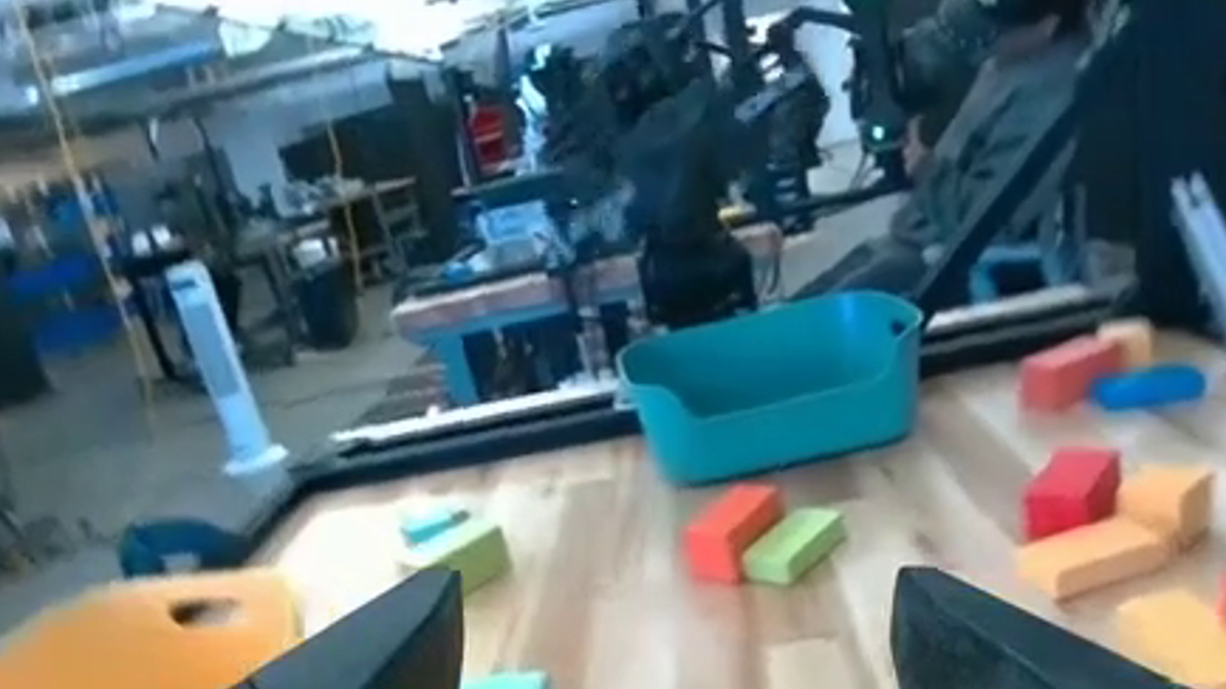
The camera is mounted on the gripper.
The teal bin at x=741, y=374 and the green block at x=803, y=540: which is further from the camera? I think the teal bin.
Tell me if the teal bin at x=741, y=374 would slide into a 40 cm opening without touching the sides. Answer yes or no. Yes
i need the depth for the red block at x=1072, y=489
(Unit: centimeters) Approximately 44.9 cm.
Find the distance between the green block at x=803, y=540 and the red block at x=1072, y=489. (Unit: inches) Roughly 5.3 in.
